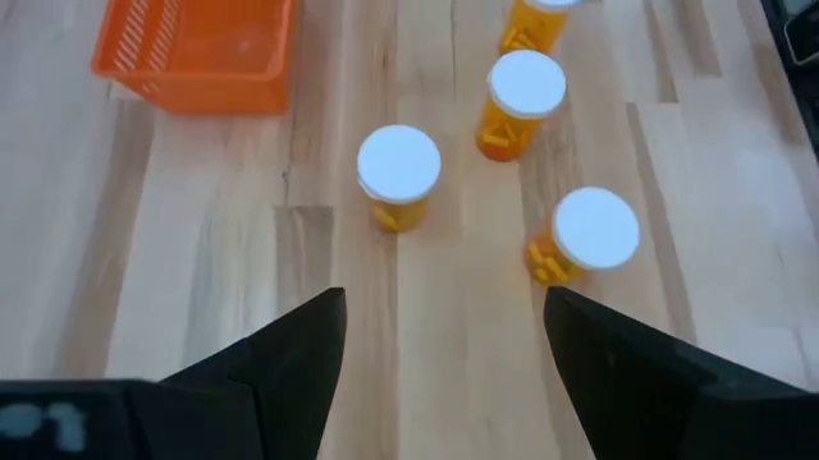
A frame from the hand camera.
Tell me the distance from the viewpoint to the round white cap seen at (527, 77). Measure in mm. 244 millimetres.
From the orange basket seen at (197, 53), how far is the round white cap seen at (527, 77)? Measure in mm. 247 millimetres.
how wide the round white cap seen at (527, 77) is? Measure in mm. 46 millimetres.
